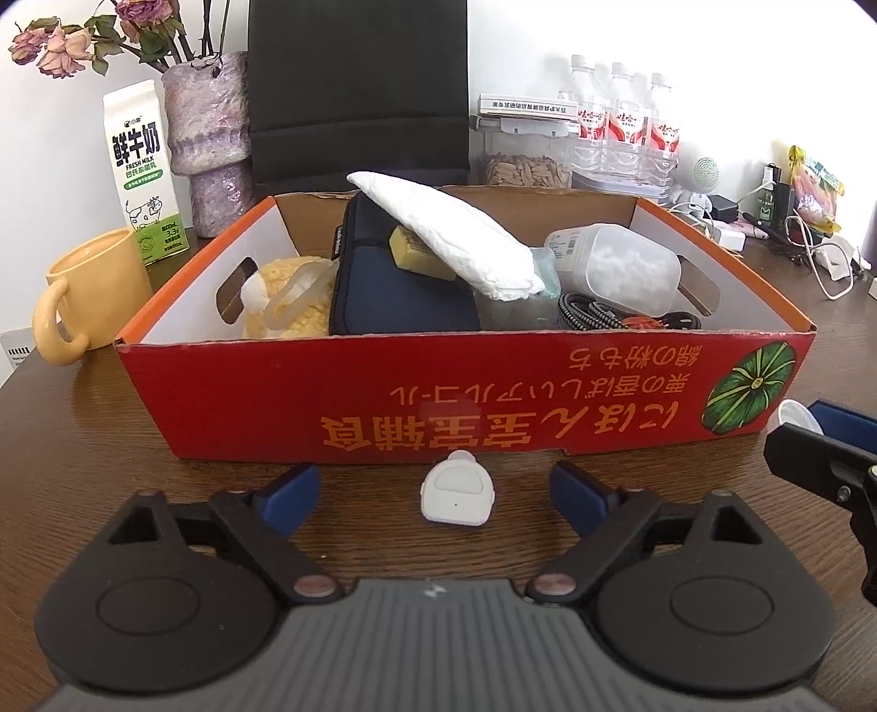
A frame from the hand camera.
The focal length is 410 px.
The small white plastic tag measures 28 mm across.
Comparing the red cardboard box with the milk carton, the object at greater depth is the milk carton.
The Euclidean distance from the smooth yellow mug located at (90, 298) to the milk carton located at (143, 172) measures 218 mm.
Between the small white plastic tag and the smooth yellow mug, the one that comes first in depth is the small white plastic tag.
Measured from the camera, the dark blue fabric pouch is 170 mm away.
